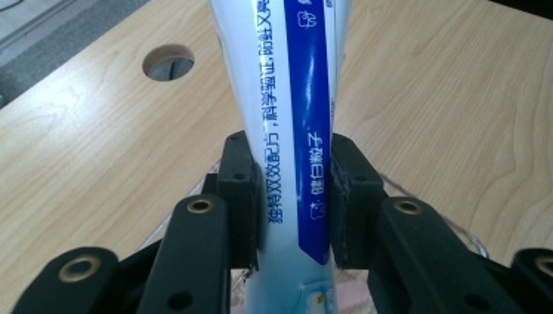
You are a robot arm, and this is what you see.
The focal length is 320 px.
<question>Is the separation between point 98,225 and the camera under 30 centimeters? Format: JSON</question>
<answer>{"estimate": true}</answer>
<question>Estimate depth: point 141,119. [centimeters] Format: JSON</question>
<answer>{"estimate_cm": 26.6}</answer>
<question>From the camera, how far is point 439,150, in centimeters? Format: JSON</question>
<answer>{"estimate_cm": 24.7}</answer>
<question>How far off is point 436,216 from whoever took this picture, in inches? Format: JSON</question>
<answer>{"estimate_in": 2.9}</answer>
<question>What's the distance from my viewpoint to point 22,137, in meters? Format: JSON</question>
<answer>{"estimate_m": 0.258}</answer>
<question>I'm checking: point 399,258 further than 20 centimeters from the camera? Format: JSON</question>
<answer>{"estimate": false}</answer>
